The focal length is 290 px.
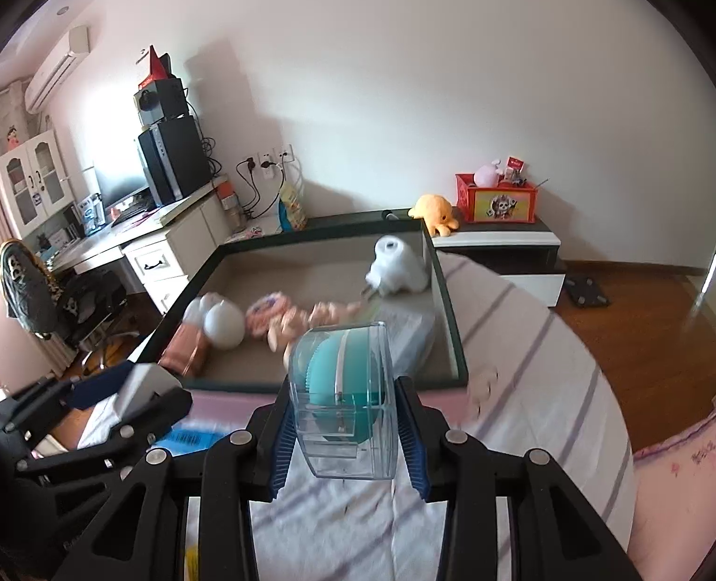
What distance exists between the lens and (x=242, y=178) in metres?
1.267

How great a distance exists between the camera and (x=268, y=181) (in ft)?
4.175

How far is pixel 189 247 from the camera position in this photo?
1016 millimetres

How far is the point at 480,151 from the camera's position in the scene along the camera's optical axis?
112.6 cm

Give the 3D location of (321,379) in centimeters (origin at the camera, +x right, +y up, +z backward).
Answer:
(-1.2, -3.0, -9.4)

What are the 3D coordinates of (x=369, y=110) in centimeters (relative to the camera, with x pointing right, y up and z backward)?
(5.5, 77.8, -107.5)

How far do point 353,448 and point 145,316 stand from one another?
7.277ft

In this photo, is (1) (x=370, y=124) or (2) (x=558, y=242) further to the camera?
(1) (x=370, y=124)

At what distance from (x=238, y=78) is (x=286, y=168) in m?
0.532

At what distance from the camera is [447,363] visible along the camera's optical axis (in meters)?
0.208

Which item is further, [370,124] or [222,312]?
[370,124]

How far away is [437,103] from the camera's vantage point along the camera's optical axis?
1025 mm

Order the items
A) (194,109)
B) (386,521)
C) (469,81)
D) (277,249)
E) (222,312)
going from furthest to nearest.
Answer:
(194,109), (469,81), (277,249), (222,312), (386,521)

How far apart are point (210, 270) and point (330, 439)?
1.047 feet

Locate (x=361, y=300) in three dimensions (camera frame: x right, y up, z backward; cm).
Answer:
(0.3, -1.1, -31.2)

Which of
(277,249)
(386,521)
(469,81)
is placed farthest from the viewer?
(469,81)

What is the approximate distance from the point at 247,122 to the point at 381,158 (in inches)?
25.46

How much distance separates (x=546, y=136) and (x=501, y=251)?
668 mm

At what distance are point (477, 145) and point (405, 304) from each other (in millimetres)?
1168

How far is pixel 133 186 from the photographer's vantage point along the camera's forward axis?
115.0 centimetres

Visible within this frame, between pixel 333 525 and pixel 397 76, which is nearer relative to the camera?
pixel 333 525

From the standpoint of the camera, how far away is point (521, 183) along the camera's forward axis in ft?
3.519

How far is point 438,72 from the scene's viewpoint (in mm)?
936
